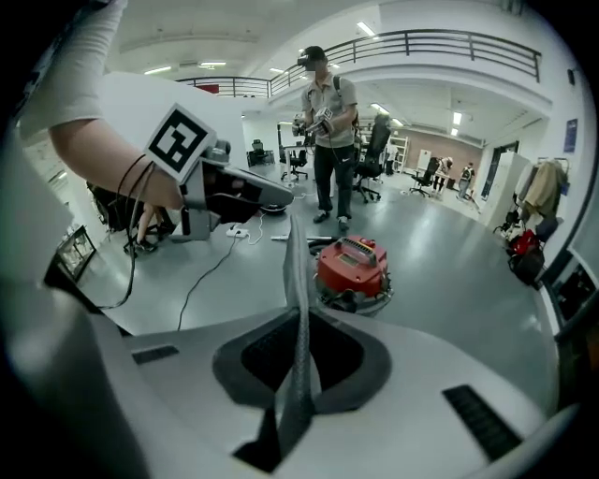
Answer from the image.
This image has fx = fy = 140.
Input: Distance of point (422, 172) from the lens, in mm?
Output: About 3362 millimetres from the camera.
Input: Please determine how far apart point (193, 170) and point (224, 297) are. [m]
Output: Looks like 0.899 metres.
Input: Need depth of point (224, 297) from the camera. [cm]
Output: Its depth is about 78.6 centimetres.
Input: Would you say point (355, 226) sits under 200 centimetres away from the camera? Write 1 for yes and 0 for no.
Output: 1
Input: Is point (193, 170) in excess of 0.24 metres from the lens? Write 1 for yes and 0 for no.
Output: 0
